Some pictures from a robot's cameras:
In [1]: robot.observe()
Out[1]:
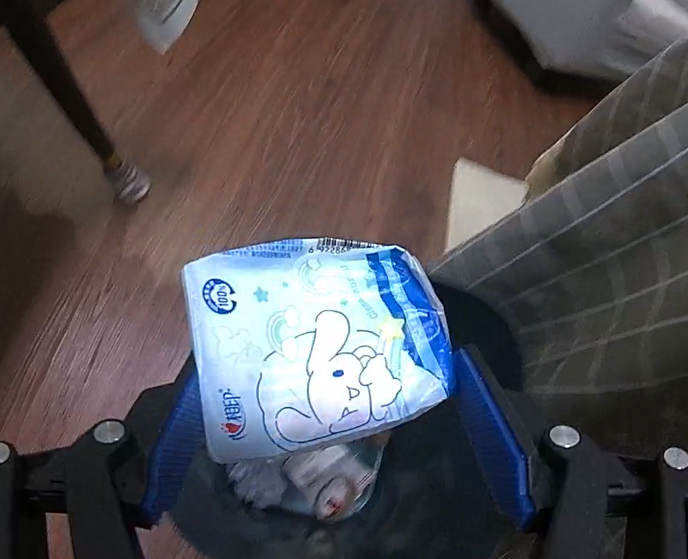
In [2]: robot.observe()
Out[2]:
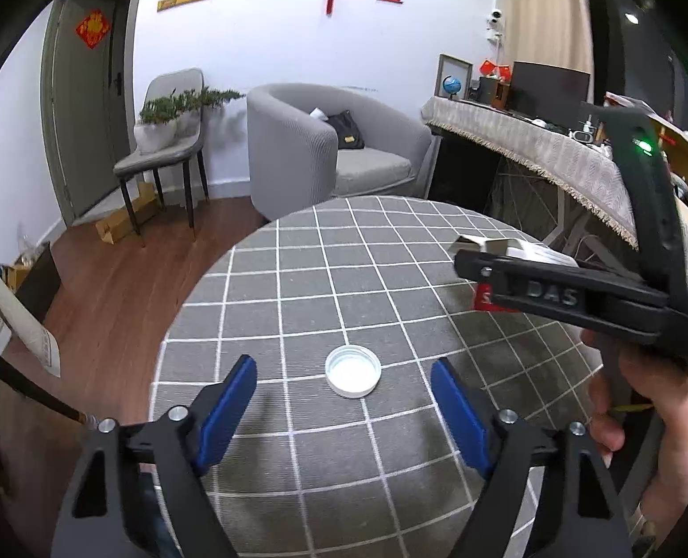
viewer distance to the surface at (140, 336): 70.9 cm
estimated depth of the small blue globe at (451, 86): 120.0 cm
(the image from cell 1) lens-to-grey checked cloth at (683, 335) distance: 16.5 cm
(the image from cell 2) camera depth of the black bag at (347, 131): 117.3 cm
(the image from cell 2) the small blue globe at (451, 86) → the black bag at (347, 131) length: 74.5 cm
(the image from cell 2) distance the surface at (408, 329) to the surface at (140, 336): 91.2 cm
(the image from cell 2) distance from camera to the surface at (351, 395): 13.8 cm
